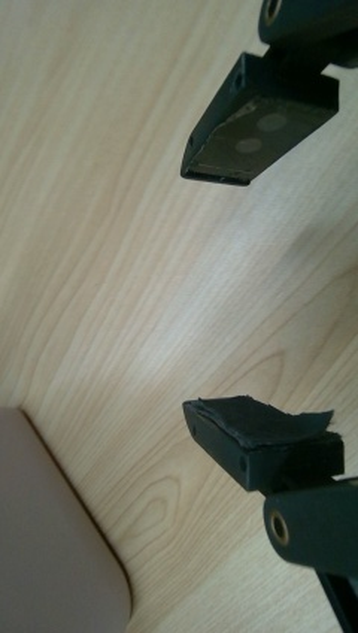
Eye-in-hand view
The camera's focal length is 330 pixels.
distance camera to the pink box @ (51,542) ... 0.153m
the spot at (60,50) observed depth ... 0.213m
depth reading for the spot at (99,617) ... 0.140m
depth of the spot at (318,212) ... 0.121m
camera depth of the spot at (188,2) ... 0.159m
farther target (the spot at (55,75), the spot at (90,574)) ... the spot at (55,75)
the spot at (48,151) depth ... 0.216m
